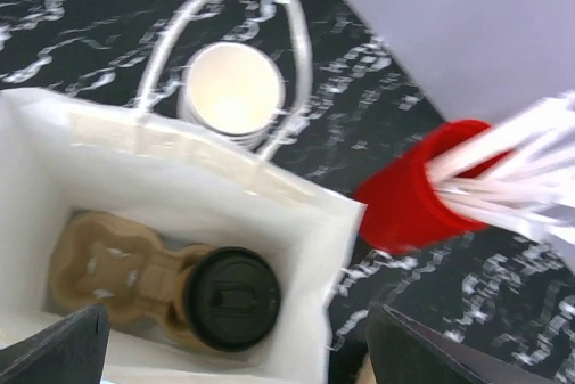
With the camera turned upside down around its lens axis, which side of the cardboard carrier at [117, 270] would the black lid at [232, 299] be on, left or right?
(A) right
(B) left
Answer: B
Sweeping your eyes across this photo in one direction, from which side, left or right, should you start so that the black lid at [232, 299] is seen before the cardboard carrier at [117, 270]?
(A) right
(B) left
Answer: A
